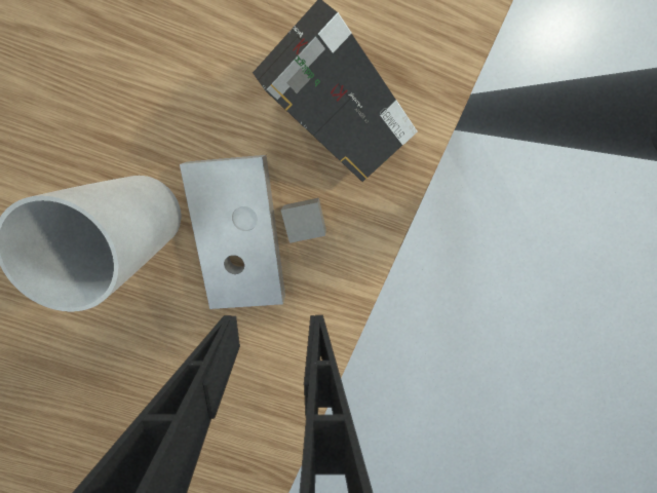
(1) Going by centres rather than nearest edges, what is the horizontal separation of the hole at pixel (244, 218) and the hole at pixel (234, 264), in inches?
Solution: 2 inches
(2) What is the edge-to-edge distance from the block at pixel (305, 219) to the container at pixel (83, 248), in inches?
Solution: 4 inches
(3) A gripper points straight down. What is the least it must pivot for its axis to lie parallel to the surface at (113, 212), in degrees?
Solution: 2 degrees
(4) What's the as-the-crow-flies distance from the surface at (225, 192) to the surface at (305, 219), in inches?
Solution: 3 inches
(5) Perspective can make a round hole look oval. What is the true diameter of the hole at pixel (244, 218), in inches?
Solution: 1 inch
